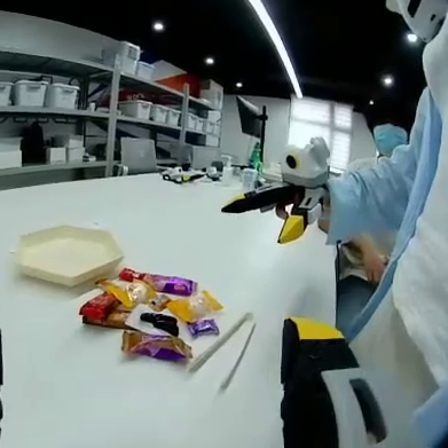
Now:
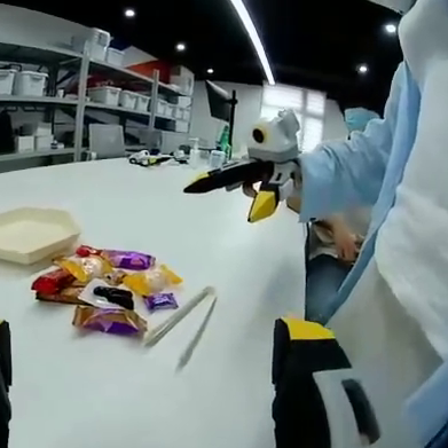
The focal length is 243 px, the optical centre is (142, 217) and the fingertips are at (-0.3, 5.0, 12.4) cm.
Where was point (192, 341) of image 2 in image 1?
[232, 367]
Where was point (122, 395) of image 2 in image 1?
[167, 418]
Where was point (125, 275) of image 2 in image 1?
[169, 301]
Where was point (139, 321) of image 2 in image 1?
[185, 347]
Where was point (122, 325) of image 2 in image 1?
[169, 352]
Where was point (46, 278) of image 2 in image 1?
[94, 304]
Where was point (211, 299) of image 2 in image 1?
[250, 325]
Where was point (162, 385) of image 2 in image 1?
[203, 409]
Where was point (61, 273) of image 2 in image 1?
[108, 298]
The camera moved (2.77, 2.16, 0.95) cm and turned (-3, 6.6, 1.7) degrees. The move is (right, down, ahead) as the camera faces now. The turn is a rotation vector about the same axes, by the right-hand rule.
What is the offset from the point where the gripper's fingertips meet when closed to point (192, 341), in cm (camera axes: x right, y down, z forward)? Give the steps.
Same point in image 1: (232, 367)
Lens distortion: too large to triangulate
Estimated depth ≈ 24.7 cm
Right of the camera ≈ 5.7 cm
Down from the camera ≈ 14.1 cm
From the fingertips = (right, down, depth) - fingertips = (5.7, 14.1, 24.7) - (-0.3, 5.0, 12.4) = (6.0, 9.1, 12.3) cm
Is that point where the fingertips would close? no
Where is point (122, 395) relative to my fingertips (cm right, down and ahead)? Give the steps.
Same point in image 1: (167, 418)
Lens distortion: too large to triangulate
Estimated depth ≈ 17.5 cm
Right of the camera ≈ -1.8 cm
Down from the camera ≈ 16.0 cm
From the fingertips = (right, down, depth) - fingertips = (-1.8, 16.0, 17.5) - (-0.3, 5.0, 12.4) = (-1.5, 11.0, 5.1) cm
Is that point where the fingertips would close? no
